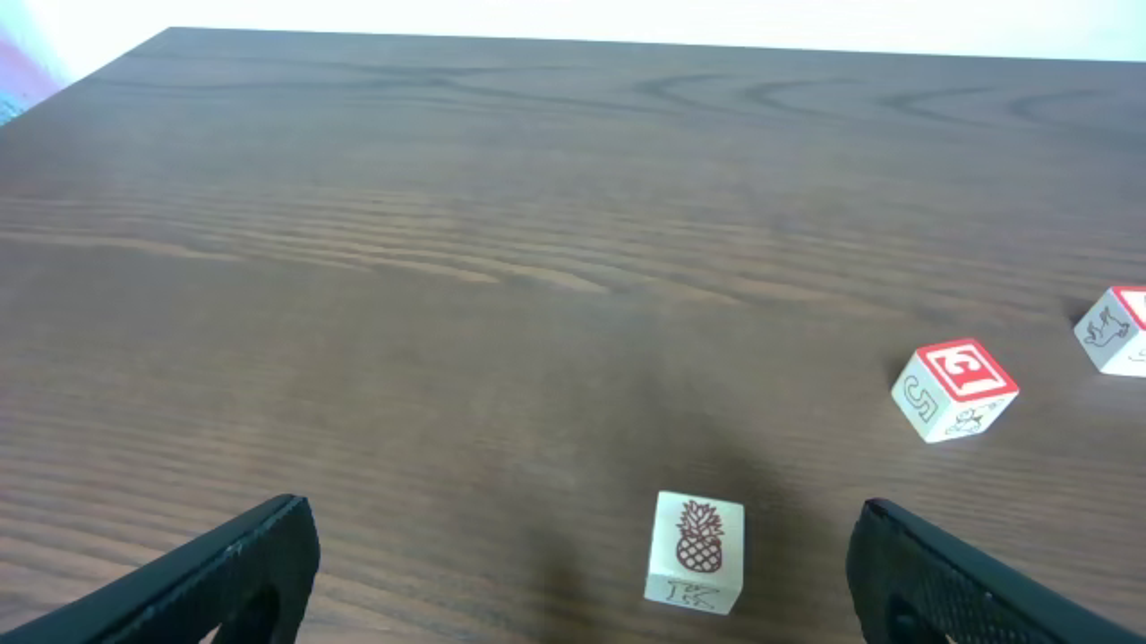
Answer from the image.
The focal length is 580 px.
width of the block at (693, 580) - 1.2 inches.
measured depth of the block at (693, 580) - 7.4 inches.
